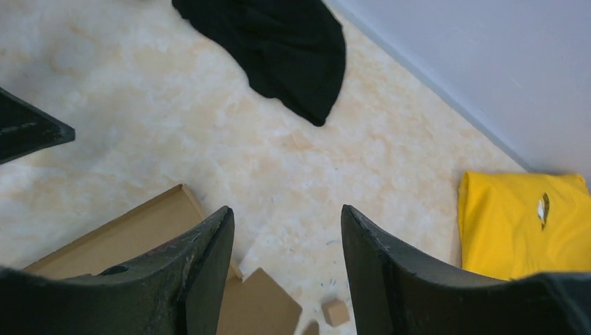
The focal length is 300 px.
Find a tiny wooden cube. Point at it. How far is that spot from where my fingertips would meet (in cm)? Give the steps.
Where the fingertips would meet: pixel (287, 211), depth ≈ 14.9 cm
Tiny wooden cube: pixel (335, 310), depth ≈ 38.2 cm
Ahead = object depth − fingertip depth = 38.2 − 14.9 = 23.3 cm
Right of the fingertips ≈ 5.5 cm
Down from the fingertips ≈ 15.9 cm
Straight-line distance = √(ahead² + right² + down²) = √(23.3² + 5.5² + 15.9²) = 28.7 cm
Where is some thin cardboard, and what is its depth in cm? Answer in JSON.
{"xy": [136, 235], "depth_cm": 35.5}
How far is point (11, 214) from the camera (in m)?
0.323
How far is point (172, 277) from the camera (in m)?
0.071
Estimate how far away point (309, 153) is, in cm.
44.8
